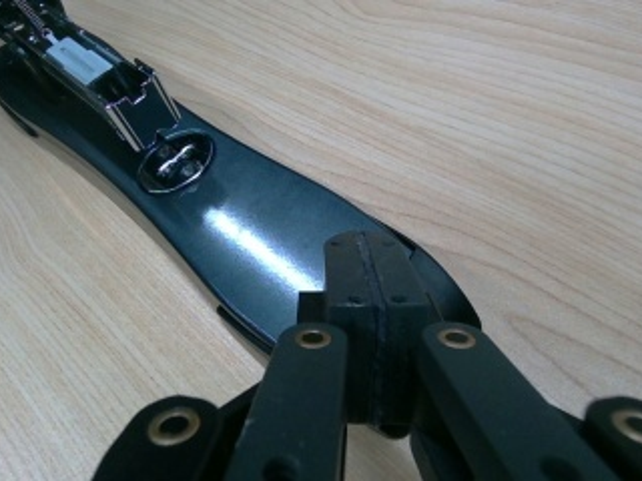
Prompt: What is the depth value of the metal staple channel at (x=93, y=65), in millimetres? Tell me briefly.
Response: The metal staple channel at (x=93, y=65) has a depth from the camera of 131 millimetres.

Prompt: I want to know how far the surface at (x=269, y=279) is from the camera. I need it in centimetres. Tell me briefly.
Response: The camera sees the surface at (x=269, y=279) at a depth of 12 centimetres.

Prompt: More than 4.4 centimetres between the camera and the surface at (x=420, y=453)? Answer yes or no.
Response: yes

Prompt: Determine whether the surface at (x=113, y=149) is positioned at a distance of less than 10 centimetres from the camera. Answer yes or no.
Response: no

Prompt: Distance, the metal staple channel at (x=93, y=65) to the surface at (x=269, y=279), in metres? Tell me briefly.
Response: Between the metal staple channel at (x=93, y=65) and the surface at (x=269, y=279), the distance is 0.08 metres.

